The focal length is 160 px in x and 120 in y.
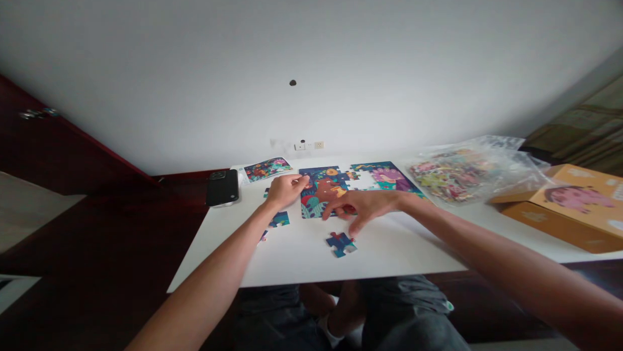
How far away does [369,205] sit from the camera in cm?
30.1

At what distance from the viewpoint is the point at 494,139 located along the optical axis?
42.6 cm

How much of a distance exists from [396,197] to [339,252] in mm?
175

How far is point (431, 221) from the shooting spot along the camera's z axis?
27.5cm

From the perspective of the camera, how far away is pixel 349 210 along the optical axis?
36.3cm

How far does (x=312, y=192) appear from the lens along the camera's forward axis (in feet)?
1.44

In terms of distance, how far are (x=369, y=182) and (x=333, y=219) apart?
182mm

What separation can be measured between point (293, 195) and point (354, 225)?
0.15m

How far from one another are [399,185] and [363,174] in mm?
103

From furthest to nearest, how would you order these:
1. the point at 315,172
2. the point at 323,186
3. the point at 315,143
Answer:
the point at 315,143 → the point at 315,172 → the point at 323,186

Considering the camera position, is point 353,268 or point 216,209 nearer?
point 353,268

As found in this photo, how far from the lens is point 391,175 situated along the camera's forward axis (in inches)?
18.77

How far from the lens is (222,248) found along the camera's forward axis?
27.0 centimetres

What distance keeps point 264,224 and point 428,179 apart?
17.23 inches

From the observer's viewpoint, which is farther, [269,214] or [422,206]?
[269,214]

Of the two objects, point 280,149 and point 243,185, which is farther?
point 280,149

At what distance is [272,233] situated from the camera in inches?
13.47

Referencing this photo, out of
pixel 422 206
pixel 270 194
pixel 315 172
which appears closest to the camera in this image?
pixel 422 206

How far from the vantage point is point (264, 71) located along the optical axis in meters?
1.15

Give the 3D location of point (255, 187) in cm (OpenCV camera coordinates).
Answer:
(-17.3, 4.7, 46.9)

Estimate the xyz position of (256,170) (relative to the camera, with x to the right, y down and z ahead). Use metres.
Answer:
(-0.196, -0.021, 0.540)

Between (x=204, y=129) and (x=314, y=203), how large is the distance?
6.019 feet

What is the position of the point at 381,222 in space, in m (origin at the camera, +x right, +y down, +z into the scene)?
(0.154, 0.136, 0.357)
